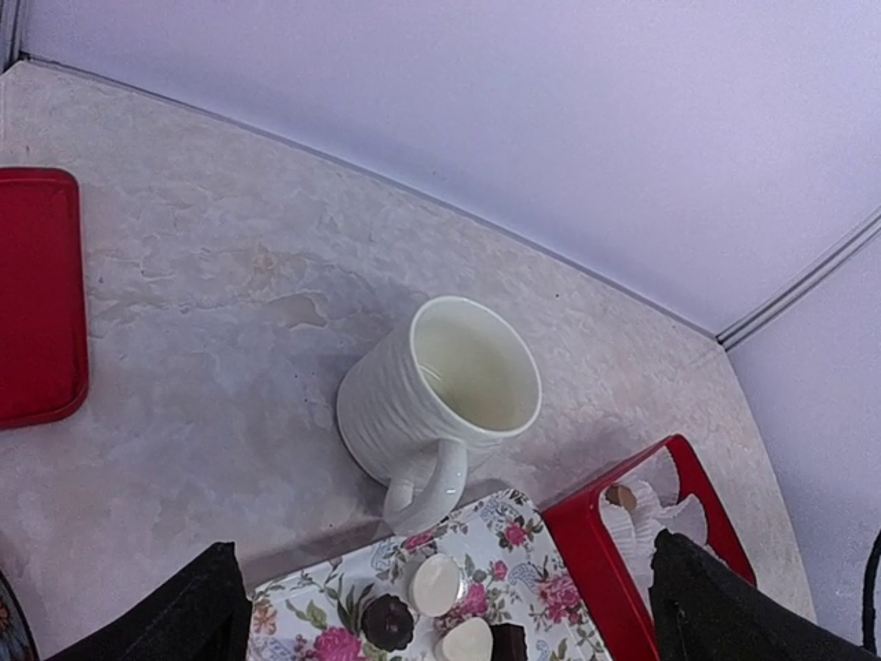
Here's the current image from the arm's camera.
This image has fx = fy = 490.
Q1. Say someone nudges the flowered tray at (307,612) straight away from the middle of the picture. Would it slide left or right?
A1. left

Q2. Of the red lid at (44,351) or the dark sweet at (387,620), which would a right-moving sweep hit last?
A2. the dark sweet

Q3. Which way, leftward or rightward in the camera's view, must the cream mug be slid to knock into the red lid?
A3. leftward

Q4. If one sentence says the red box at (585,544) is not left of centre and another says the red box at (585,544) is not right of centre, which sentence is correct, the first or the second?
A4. the first

